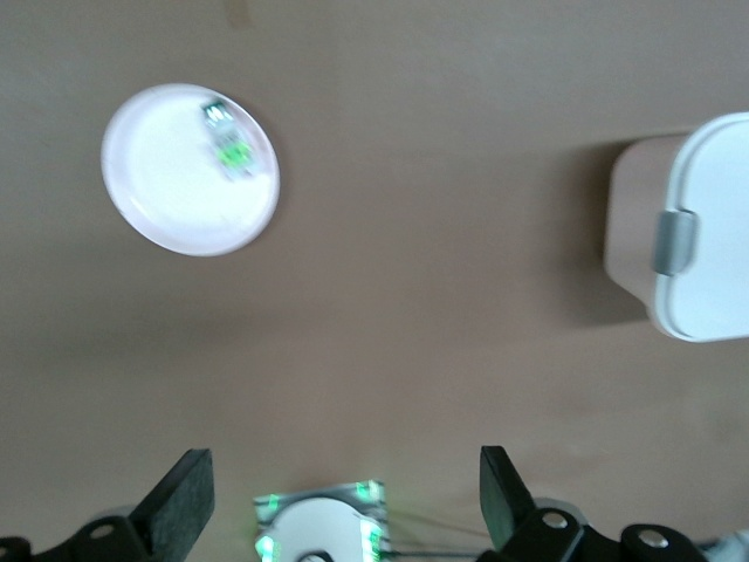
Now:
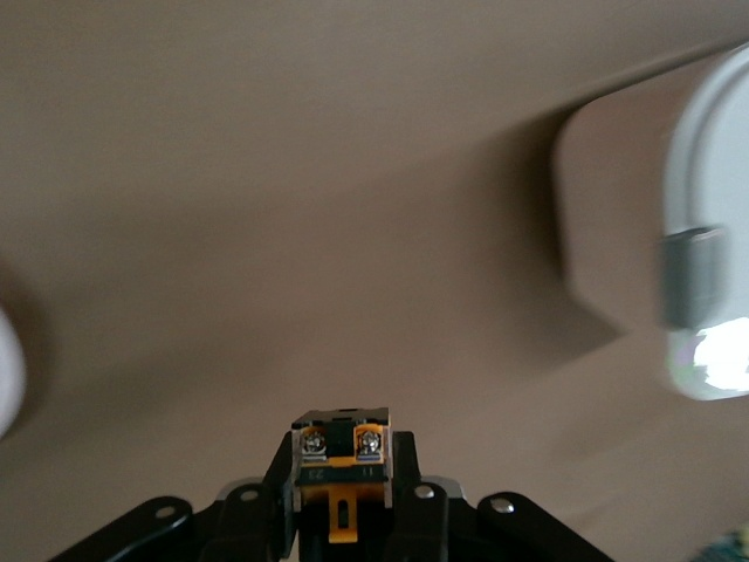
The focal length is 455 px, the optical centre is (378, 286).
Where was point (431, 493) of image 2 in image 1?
on the gripper
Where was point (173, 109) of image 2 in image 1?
[395, 85]
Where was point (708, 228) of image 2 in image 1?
[688, 211]
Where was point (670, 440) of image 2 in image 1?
[660, 427]
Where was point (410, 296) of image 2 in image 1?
[494, 239]
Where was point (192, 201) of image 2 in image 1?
[387, 140]
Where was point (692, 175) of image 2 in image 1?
[683, 176]
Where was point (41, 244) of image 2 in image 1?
[302, 141]
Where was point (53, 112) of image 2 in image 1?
[336, 72]
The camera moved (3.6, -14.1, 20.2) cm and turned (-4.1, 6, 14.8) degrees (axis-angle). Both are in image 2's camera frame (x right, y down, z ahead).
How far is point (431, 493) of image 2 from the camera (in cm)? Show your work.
Same point in image 1: it moves with the camera, so can't triangulate
Depth ≈ 11.6 cm
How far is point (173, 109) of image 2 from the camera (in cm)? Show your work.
Same point in image 1: (395, 85)
Lens distortion: small
With the camera's turn undone = (395, 85) rotated by (4.1, -6, -14.8) degrees = (289, 52)
Parallax in x = 289 - 173 = 116 px
Pixels from centre = 289 - 378 = -89 px
Depth = (focal length × move right - pixels from centre × move ahead) / parallax = (455 × 3.6 - (-89) × 20.2) / 116 = (1638 - (-1797.8)) / 116 = 3435.8 / 116 = 29.6 cm
